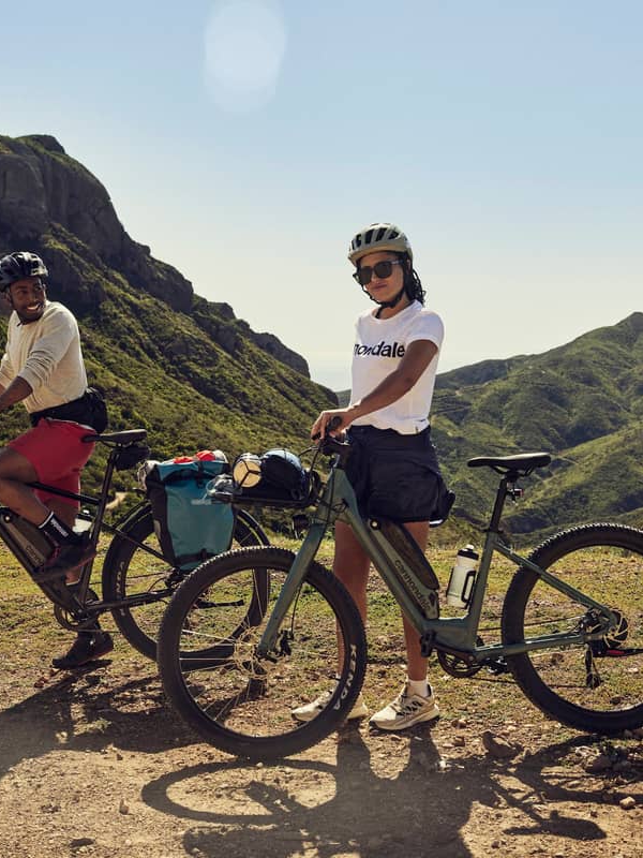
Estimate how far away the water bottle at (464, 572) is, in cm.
451.6
